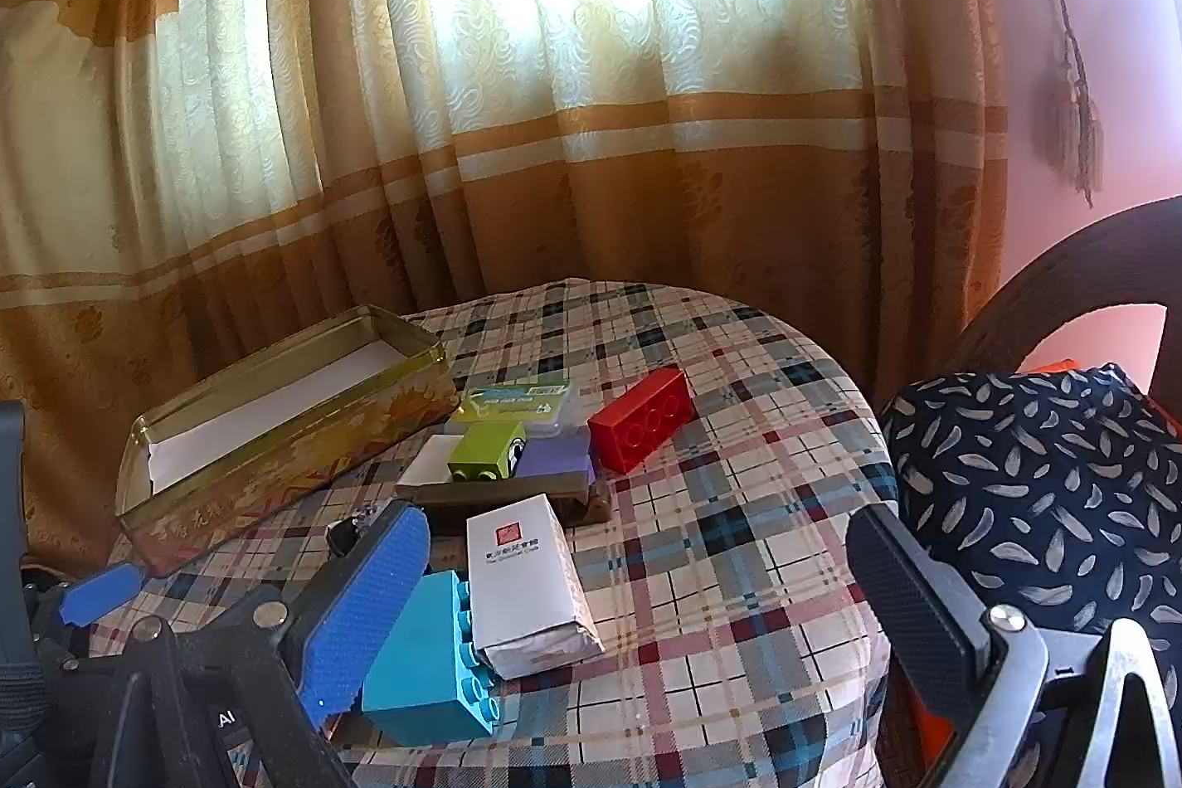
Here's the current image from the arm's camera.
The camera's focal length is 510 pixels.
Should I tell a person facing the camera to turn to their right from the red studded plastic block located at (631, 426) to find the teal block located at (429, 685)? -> Yes
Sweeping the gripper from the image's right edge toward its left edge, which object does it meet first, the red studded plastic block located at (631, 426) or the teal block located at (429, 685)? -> The red studded plastic block
